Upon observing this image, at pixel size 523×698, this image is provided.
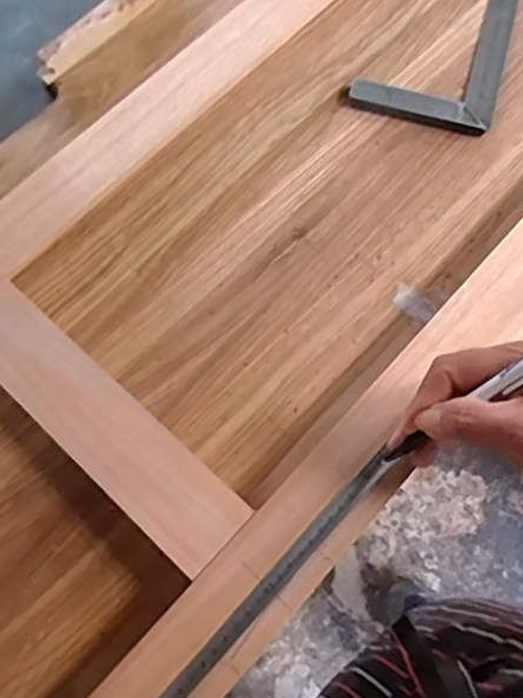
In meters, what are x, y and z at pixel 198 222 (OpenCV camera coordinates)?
(-0.054, -0.110, 0.566)

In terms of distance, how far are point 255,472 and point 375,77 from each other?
387mm

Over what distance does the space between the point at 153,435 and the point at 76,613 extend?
5.31 inches

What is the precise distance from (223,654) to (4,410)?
244 mm

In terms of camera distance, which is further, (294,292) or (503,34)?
(503,34)

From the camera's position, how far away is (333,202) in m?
0.571

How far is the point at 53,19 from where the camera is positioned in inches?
26.70

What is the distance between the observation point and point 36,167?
58.1cm

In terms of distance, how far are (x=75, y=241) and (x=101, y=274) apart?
0.131ft

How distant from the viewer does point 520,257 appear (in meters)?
0.505

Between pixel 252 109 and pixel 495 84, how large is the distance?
224mm

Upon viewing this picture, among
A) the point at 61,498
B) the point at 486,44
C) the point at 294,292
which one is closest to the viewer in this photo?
the point at 61,498

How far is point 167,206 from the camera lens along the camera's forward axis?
572 millimetres

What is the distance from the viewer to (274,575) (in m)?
0.427

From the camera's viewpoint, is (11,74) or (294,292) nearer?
(294,292)

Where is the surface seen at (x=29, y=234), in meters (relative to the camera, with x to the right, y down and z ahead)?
(-0.192, -0.095, 0.537)

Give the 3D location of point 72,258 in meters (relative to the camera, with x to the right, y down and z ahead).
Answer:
(-0.159, -0.076, 0.548)

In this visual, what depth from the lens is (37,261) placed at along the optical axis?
1.775 feet

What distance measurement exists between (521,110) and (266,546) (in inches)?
17.80

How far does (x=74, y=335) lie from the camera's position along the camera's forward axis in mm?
516

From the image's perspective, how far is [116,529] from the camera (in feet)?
1.569

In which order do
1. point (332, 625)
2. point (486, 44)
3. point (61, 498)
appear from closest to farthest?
1. point (61, 498)
2. point (486, 44)
3. point (332, 625)

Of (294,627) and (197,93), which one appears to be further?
(294,627)
